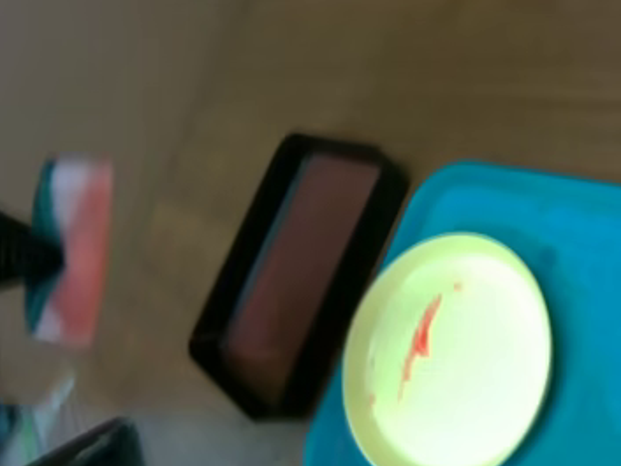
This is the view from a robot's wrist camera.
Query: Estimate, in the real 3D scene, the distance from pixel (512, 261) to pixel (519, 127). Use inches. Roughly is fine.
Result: 5in
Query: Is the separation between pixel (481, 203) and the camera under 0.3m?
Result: no
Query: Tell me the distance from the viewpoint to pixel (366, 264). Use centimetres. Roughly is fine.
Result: 52cm
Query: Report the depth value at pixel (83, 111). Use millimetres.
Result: 897mm
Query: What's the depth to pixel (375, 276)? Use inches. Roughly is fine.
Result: 20in
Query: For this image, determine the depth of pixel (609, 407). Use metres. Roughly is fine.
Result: 0.31m
